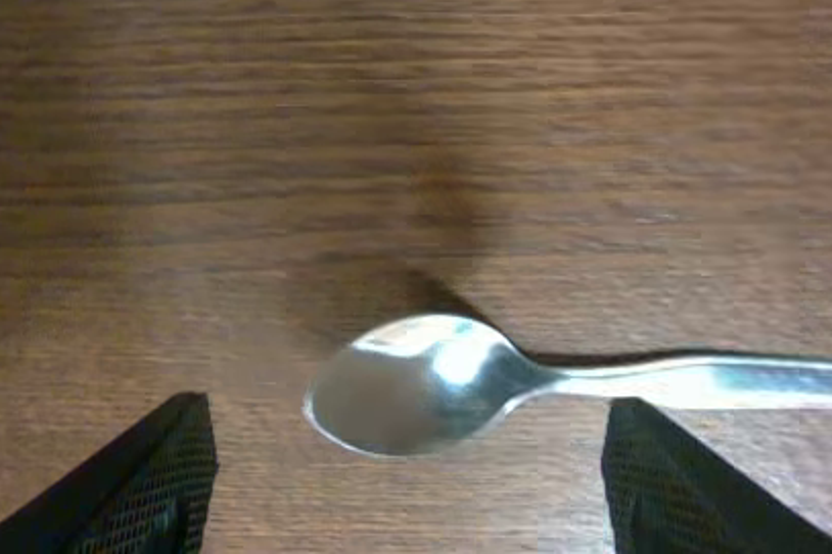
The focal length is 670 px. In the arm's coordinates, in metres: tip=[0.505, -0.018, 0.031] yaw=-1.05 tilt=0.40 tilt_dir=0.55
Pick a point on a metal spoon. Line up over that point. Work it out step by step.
Metal spoon: at (573, 381)
Spot straight below the gripper: (403, 355)
Offset right in the picture ≈ 0.034 m
Offset up in the picture ≈ -0.006 m
Picture right, in the arm's axes = (cos(yaw), sin(yaw)) = (cos(-1.05), sin(-1.05)) = (0.498, -0.867)
Picture up, in the arm's axes = (-sin(yaw), cos(yaw)) = (0.867, 0.498)
Move = offset right × picture right + offset up × picture up = 0.034 × (0.498, -0.867) + (-0.006) × (0.867, 0.498) = (0.012, -0.032) m
Goal = tip + move = (0.505, -0.018) + (0.012, -0.032) = (0.517, -0.050) m
Distance to move = √(0.012² + (-0.032)²) = 0.034 m
Lined up to begin with (within 0.02 m)? 0.034 ≥ 0.02, so no
